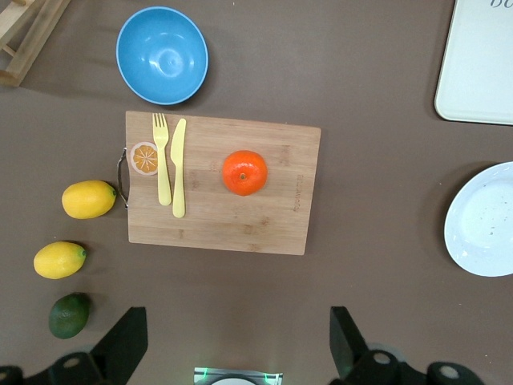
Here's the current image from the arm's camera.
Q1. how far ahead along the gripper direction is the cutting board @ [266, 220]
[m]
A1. ~0.41 m

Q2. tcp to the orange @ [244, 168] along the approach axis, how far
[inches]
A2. ~13 in

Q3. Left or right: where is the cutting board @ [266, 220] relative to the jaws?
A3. right

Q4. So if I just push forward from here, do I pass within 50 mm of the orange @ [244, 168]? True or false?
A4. false

